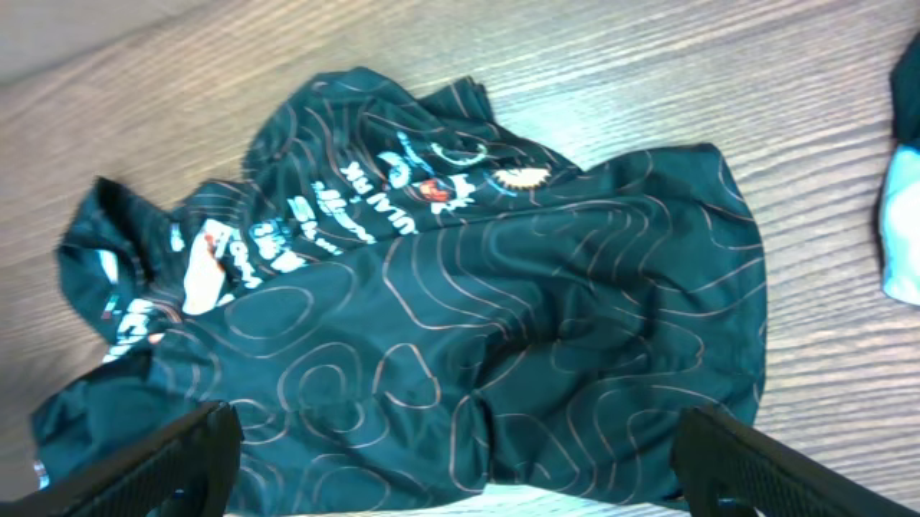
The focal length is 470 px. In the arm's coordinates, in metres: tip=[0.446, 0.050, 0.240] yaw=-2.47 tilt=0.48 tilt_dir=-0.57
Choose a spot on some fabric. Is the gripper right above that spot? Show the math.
Fabric: at (457, 308)
Where the gripper would land: (514, 316)
Error right in the picture ≈ -0.040 m
Error up in the picture ≈ 0.005 m
Picture right, in the arm's axes = (cos(yaw), sin(yaw)) = (cos(-2.47), sin(-2.47)) = (-0.783, -0.622)
Picture up, in the arm's axes = (-sin(yaw), cos(yaw)) = (0.622, -0.783)
Move = error right · picture right + error up · picture up = -0.040 · (-0.783, -0.622) + 0.005 · (0.622, -0.783) = (0.034, 0.021) m
Target = tip + move = (0.446, 0.050) + (0.034, 0.021) = (0.480, 0.071) m
Distance to move = √(0.034² + 0.021²) = 0.040 m
Lined up (within 0.02 m)? 0.040 ≥ 0.02, so no
